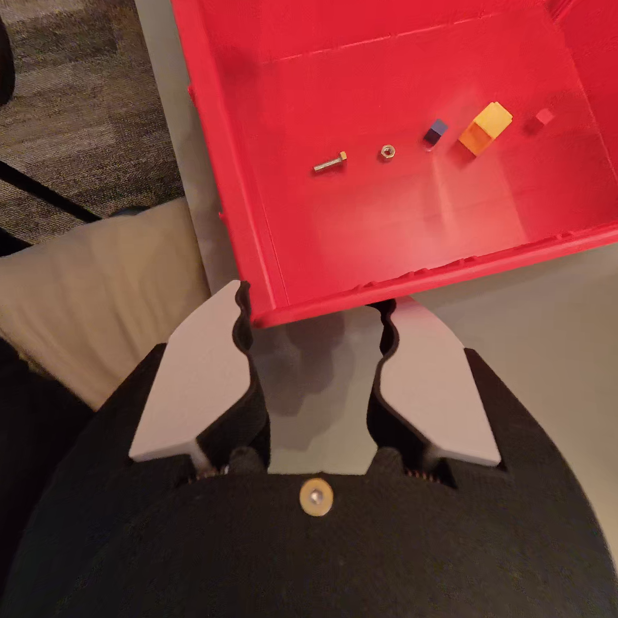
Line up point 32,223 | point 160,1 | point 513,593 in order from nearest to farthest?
point 513,593 → point 160,1 → point 32,223

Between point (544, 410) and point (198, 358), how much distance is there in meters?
0.232

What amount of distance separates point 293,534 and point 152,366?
59mm

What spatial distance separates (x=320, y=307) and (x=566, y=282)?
20.5cm

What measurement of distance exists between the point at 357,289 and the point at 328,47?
0.196m

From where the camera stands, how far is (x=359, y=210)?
0.193 meters

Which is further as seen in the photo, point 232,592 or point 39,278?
point 39,278

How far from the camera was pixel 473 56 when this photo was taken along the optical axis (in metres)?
0.200

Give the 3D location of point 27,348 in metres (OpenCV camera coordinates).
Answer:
(-0.189, 0.027, 0.191)

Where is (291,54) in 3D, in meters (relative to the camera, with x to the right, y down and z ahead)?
(-0.012, -0.183, 0.198)

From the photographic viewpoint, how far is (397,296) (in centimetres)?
11.2

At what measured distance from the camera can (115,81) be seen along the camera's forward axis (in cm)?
94.3

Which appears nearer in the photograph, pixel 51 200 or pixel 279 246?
pixel 279 246

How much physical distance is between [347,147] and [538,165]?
0.453 feet

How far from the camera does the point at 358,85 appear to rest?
0.652 ft

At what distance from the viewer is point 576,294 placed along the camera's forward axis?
0.649ft

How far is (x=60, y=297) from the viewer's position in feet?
0.663

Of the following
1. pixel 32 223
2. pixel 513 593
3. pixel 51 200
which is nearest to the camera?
pixel 513 593

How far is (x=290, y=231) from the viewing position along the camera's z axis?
0.193 metres

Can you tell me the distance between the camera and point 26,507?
0.141 m

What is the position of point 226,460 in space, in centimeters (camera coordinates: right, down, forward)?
(-2.0, 3.7, 6.9)

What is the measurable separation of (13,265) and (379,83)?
0.303 m
